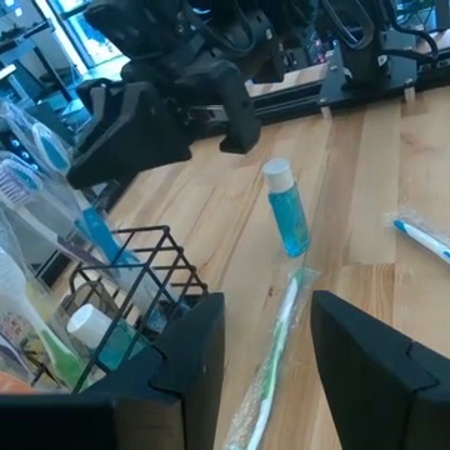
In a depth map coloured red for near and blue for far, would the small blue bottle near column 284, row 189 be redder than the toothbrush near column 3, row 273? no
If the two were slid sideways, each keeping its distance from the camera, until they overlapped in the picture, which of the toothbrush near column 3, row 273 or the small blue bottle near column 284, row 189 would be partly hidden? the small blue bottle
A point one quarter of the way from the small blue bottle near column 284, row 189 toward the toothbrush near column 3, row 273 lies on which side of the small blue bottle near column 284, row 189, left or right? left
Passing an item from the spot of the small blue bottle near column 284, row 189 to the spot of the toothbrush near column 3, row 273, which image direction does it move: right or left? left
